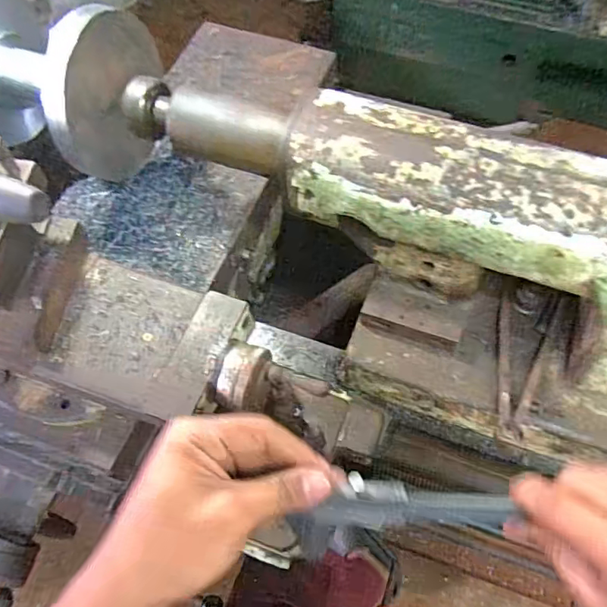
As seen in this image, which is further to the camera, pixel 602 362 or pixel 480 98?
pixel 480 98

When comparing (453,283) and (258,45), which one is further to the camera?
(258,45)

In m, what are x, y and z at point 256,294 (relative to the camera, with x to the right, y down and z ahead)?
(-0.065, -0.010, 0.765)

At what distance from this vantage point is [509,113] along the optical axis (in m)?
1.92

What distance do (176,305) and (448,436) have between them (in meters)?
0.35

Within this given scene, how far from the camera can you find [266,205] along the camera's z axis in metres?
0.73

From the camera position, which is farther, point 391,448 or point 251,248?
point 251,248

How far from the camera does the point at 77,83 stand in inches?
21.23

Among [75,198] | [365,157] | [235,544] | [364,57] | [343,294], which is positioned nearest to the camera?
[235,544]

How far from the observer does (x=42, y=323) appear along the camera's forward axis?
0.51m

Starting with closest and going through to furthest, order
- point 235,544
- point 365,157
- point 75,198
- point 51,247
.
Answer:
point 235,544
point 365,157
point 51,247
point 75,198

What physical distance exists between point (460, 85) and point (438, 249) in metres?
1.63

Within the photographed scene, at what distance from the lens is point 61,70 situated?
20.43 inches

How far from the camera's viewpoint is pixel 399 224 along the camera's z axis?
0.50m

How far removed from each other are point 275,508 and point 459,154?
344 mm

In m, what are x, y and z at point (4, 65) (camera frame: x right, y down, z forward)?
(-0.313, -0.246, 0.606)

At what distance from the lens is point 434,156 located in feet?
1.52

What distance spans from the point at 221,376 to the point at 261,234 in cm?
30.1

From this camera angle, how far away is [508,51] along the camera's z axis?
71.13 inches

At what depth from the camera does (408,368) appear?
0.57 metres

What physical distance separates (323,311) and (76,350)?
0.39 meters

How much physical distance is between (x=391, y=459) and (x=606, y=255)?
12.52 inches

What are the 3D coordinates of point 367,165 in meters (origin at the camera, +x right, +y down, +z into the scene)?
(0.058, -0.119, 0.474)
